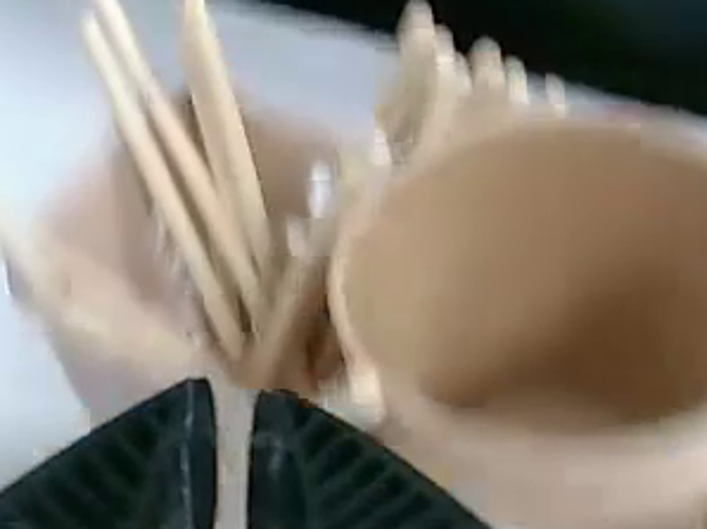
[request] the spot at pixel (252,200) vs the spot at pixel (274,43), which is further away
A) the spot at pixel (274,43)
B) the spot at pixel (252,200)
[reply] A
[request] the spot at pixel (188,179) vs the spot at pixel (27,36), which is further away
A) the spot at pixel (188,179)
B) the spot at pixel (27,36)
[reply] B
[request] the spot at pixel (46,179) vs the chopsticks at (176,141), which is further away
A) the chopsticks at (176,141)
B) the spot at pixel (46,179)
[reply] B
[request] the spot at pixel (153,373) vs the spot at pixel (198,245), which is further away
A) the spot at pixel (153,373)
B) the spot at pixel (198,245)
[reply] B
